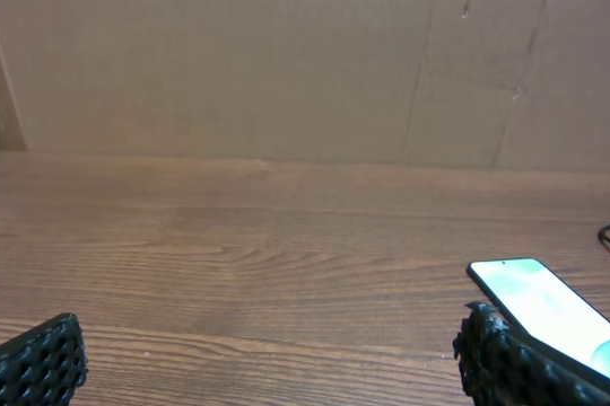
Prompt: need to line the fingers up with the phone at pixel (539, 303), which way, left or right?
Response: right

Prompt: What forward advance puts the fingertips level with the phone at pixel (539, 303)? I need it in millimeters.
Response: 179

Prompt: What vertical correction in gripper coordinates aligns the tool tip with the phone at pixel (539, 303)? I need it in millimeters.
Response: 148 down

